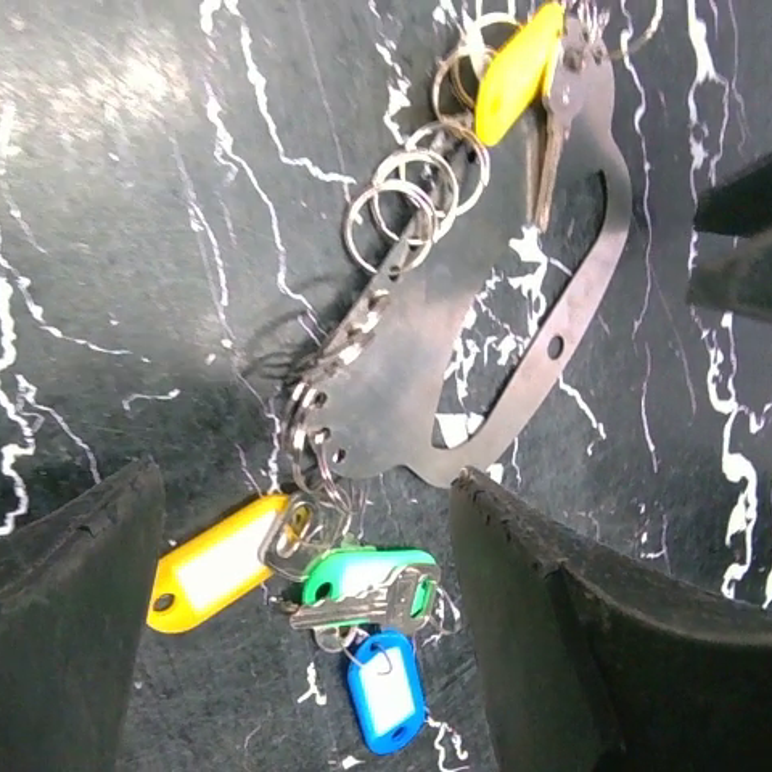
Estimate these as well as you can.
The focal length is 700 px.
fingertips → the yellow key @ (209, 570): 4 centimetres.
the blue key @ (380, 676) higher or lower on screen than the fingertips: Lower.
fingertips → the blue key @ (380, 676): 9 centimetres.
